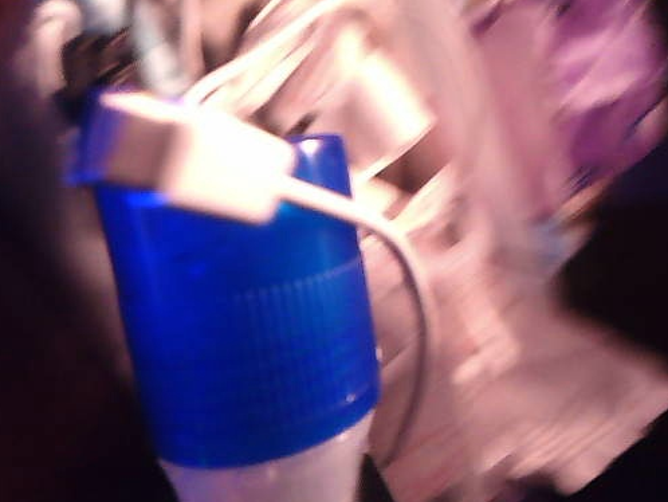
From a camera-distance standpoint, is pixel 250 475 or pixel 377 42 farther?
pixel 377 42

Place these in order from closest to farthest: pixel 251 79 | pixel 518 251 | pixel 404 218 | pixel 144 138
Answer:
1. pixel 144 138
2. pixel 251 79
3. pixel 404 218
4. pixel 518 251

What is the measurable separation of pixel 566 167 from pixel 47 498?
0.260m

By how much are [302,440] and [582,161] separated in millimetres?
285

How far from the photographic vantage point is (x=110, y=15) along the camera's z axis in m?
0.135

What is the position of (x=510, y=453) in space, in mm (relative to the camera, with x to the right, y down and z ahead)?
(60, 69, 212)

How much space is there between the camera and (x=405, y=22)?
224mm

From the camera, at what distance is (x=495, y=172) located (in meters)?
0.250

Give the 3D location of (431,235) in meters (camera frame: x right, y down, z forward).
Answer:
(0.037, -0.006, 0.230)

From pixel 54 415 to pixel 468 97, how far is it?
7.53 inches

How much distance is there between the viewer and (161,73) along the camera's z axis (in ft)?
0.502

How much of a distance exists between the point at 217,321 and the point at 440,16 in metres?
0.186

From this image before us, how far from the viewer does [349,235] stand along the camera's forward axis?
0.280ft

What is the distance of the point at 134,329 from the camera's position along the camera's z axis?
0.081m

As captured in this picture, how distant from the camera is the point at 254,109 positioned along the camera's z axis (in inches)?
7.61

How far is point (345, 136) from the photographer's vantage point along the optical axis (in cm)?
22.0

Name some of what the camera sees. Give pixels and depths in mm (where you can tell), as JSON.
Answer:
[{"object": "glue", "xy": [242, 313], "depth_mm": 75}, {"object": "white cable plug", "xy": [193, 156]}]
